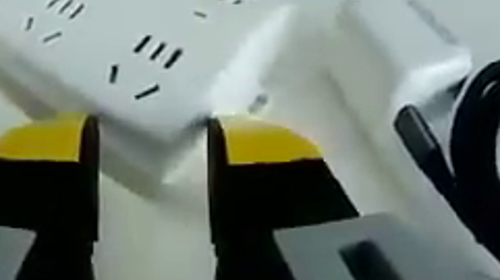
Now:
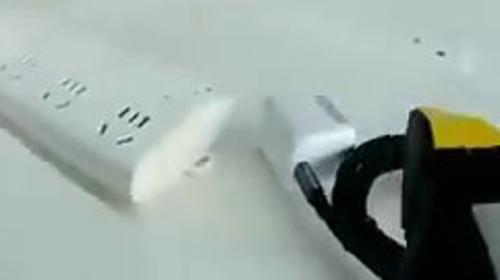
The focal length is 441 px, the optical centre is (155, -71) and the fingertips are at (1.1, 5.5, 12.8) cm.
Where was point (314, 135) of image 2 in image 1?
[421, 67]
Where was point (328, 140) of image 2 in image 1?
[439, 71]
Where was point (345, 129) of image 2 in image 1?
[458, 54]
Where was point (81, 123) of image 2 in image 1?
[82, 63]
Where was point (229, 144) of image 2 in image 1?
[288, 70]
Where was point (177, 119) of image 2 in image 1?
[224, 54]
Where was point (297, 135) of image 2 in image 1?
[400, 69]
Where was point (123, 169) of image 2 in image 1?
[149, 135]
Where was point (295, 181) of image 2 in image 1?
[395, 133]
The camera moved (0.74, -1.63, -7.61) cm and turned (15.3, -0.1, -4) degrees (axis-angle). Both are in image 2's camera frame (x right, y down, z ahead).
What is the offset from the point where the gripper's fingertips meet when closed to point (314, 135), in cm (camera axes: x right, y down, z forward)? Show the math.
Match in image 1: (421, 67)
Lens distortion: too large to triangulate
Estimated depth ≈ 17.3 cm
Right of the camera ≈ 7.2 cm
Down from the camera ≈ 9.3 cm
Offset = (right, down, depth) - fingertips = (7.2, 9.3, 17.3) - (1.1, 5.5, 12.8) = (6.1, 3.8, 4.5) cm
Between the fingers? no
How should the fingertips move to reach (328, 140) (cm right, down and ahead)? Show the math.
Match in image 1: (439, 71)
Lens distortion: too large to triangulate
Estimated depth ≈ 17.1 cm
Right of the camera ≈ 7.8 cm
Down from the camera ≈ 9.5 cm
Offset = (right, down, depth) - fingertips = (7.8, 9.5, 17.1) - (1.1, 5.5, 12.8) = (6.7, 4.0, 4.3) cm
Between the fingers? no
